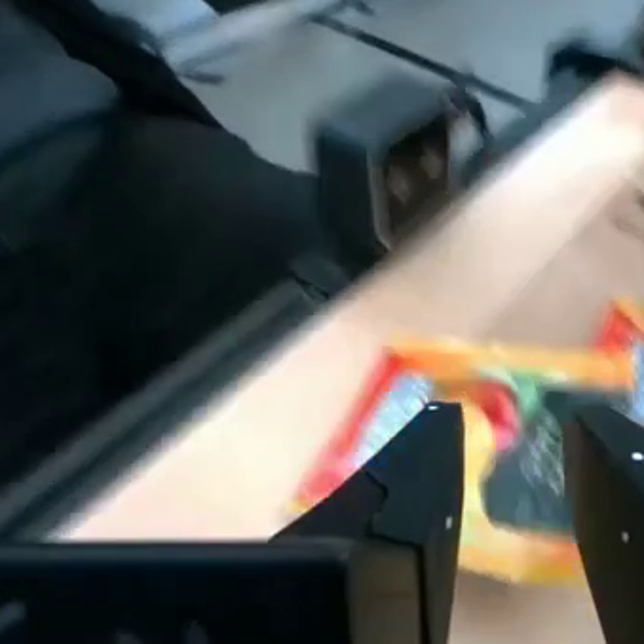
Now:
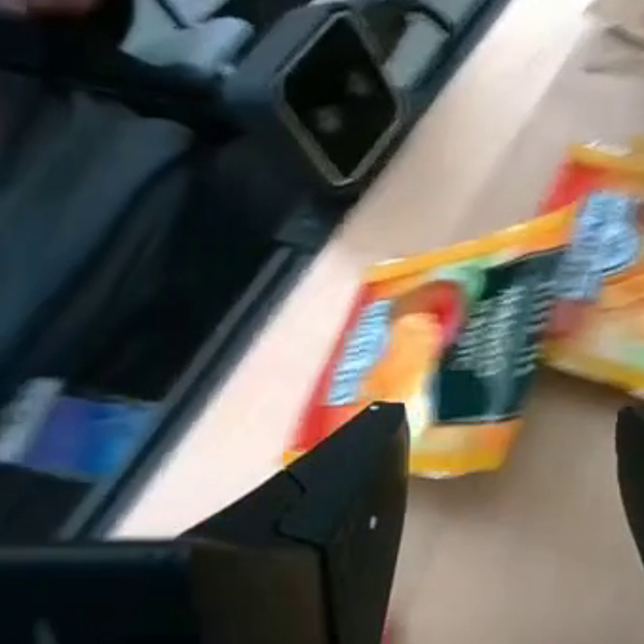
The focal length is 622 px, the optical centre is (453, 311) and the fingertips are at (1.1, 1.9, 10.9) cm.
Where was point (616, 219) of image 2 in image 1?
out of view
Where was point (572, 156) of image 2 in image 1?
[614, 303]
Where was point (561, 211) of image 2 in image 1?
[610, 352]
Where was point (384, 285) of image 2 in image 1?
[421, 361]
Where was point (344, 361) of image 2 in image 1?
[373, 426]
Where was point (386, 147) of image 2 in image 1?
[419, 220]
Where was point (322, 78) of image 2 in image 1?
[407, 147]
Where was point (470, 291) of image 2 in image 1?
[526, 404]
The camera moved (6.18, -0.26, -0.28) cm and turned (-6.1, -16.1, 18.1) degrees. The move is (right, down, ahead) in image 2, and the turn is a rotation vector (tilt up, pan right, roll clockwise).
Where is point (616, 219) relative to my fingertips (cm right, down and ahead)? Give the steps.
Match in image 1: out of view, so can't triangulate
Depth by eye ≈ 15.3 cm
Right of the camera = (x - centre x) × depth / focal length = (616 - 453) × 15.3 / 622 = 4.0 cm
Down from the camera = (y - centre y) × depth / focal length = (219 - 311) × 15.3 / 622 = -2.3 cm
Offset = (right, down, depth) - fingertips = (4.0, -2.3, 15.3) - (1.1, 1.9, 10.9) = (2.9, -4.2, 4.4) cm
Would the fingertips close on that exact spot? no
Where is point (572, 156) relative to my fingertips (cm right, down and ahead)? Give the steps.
Match in image 1: (614, 303)
Lens distortion: small
With the camera's turn undone = (614, 303) rotated by (6.1, 16.1, -18.1) degrees = (798, 145)
Shift in x = 798 - 572 = 226 px
Pixels from centre = 798 - 453 = 345 px
Depth = (focal length × move right - pixels from centre × move ahead) / shift = (622 × 6.18 - 345 × (-0.28)) / 226 = (3843.96 - (-96.6)) / 226 = 3940.56 / 226 = 17.4 cm
Right of the camera = (x - centre x) × depth / focal length = (572 - 453) × 17.4 / 622 = 3.3 cm
Down from the camera = (y - centre y) × depth / focal length = (156 - 311) × 17.4 / 622 = -4.3 cm
Offset = (right, down, depth) - fingertips = (3.3, -4.3, 17.4) - (1.1, 1.9, 10.9) = (2.2, -6.2, 6.5) cm
Would the fingertips close on that exact spot? no
